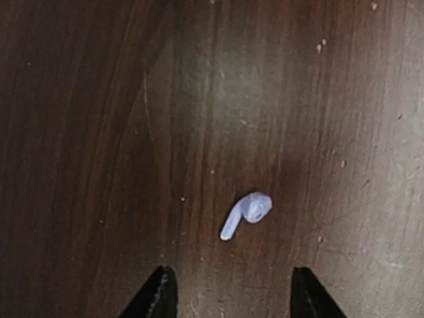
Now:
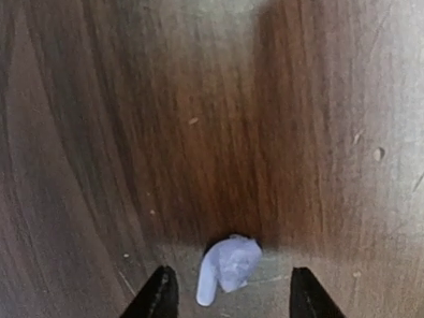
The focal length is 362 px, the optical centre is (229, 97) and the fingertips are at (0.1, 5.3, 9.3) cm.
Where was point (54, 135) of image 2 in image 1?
[166, 114]
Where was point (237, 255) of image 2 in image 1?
[258, 201]
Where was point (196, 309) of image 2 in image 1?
[216, 245]
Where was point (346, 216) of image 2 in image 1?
[320, 197]
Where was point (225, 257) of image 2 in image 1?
[249, 205]
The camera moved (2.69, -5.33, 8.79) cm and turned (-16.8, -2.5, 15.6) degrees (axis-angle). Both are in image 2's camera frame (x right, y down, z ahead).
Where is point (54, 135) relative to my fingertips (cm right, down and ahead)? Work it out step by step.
In image 1: (166, 114)
Lens distortion: too large to triangulate
Depth ≈ 10.9 cm
Right of the camera ≈ -5.8 cm
Down from the camera ≈ 1.3 cm
From the fingertips = (right, down, depth) − fingertips = (-5.8, 1.3, 10.9) − (0.1, 5.3, 9.3) = (-5.9, -4.0, 1.6) cm
Between the fingers? no
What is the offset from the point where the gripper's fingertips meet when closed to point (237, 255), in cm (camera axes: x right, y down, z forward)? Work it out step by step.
In image 1: (258, 201)
Lens distortion: large, but it mostly cancels out here
Corrected for the turn = (258, 201) rotated by (16.8, 2.5, -15.6) degrees = (285, 80)
Shift in y = 80 − 255 = -175 px
Pixels from centre = 80 − 97 = -17 px
Depth = (focal length × move down − pixels from centre × move ahead) ÷ shift = (362 × (-5.33) − (-17) × 8.79) ÷ (-175) = (-1929.46 − (-149.43)) ÷ (-175) = -1780.03 ÷ (-175) = 10.2 cm
Right of the camera ≈ 0.2 cm
Down from the camera ≈ 4.8 cm
From the fingertips = (right, down, depth) − fingertips = (0.2, 4.8, 10.2) − (0.1, 5.3, 9.3) = (0.1, -0.5, 0.9) cm
Between the fingers? maybe
